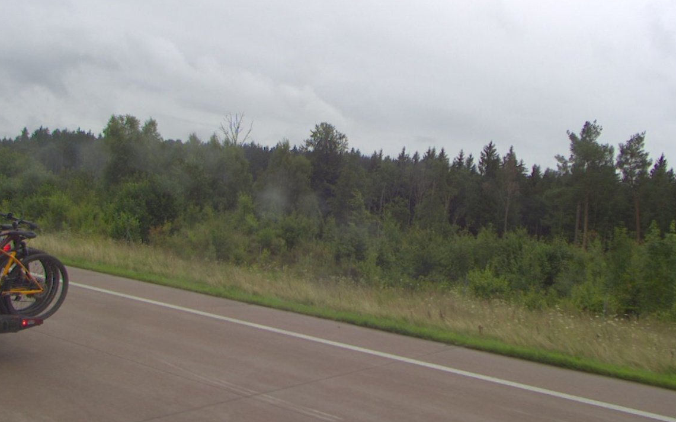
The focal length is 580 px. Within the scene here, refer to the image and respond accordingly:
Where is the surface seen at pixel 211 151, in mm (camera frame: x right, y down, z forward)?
(-16503, -7329, 75819)

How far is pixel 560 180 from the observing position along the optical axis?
8091 centimetres

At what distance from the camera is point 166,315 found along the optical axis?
405 inches

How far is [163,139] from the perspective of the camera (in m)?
73.8

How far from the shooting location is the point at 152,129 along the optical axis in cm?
7329

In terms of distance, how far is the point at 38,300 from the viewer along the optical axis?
4.41 metres

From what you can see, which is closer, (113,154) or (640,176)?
(113,154)

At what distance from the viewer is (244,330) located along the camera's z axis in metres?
9.90

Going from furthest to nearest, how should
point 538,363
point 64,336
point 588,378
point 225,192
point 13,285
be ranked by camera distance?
point 225,192 > point 538,363 > point 588,378 > point 64,336 > point 13,285

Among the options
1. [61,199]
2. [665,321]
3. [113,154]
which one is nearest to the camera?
[665,321]

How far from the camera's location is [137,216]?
3762 cm

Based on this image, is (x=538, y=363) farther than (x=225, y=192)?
No

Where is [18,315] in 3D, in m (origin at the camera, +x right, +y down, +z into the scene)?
(-2.39, 0.75, 4.24)

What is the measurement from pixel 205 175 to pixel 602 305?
153 ft

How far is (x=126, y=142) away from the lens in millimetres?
65748

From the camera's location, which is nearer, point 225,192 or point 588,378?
point 588,378

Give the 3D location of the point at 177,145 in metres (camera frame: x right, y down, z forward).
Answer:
(-19.51, -7.54, 70.86)

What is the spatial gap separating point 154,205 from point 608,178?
5455 centimetres

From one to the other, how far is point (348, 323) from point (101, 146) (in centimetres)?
6331

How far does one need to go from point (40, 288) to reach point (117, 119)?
235 feet

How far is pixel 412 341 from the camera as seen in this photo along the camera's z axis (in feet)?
37.2

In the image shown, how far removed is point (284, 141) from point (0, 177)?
29533mm

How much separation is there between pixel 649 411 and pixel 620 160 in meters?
71.9
